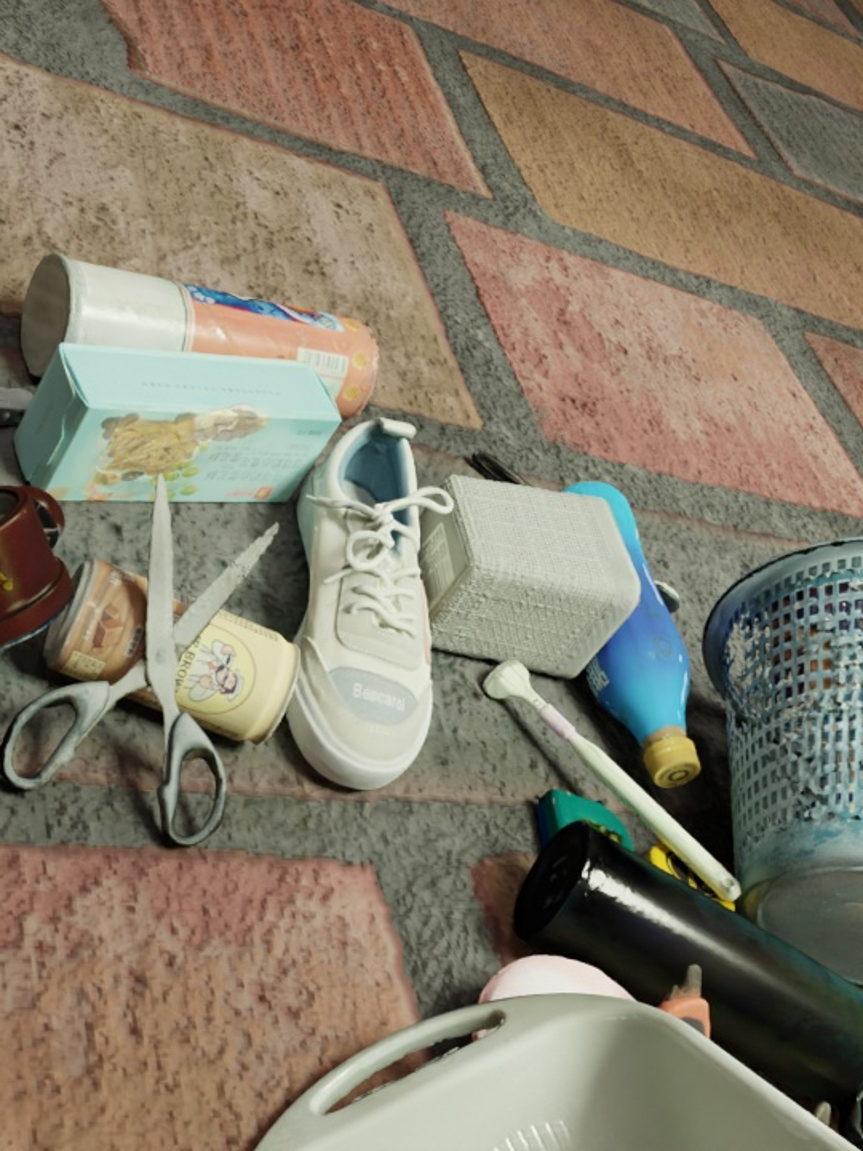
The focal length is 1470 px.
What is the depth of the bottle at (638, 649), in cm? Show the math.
Opposite edges: (623, 494), (653, 784)
Actual span parallel to the image plane ~ 18.5 cm
Span in the image = sqrt((653 - 623)**2 + (784 - 494)**2) = 292 px
Depth = focal length * actual span / span in the image = 1470 * 18.5 / 292 = 93.1 cm
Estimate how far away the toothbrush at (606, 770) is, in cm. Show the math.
Opposite edges: (492, 669), (739, 884)
Actual span parallel to the image plane ~ 18.8 cm
Span in the image = sqrt((739 - 492)**2 + (884 - 669)**2) = 327 px
Depth = focal length * actual span / span in the image = 1470 * 18.8 / 327 = 84.5 cm
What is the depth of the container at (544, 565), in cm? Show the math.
Opposite edges: (422, 576), (639, 577)
Actual span parallel to the image plane ~ 13.2 cm
Span in the image = sqrt((639 - 422)**2 + (577 - 576)**2) = 217 px
Depth = focal length * actual span / span in the image = 1470 * 13.2 / 217 = 89.4 cm
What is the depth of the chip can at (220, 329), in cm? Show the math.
Opposite edges: (22, 313), (378, 358)
Actual span parallel to the image plane ~ 22.1 cm
Span in the image = sqrt((378 - 22)**2 + (358 - 313)**2) = 359 px
Depth = focal length * actual span / span in the image = 1470 * 22.1 / 359 = 90.5 cm
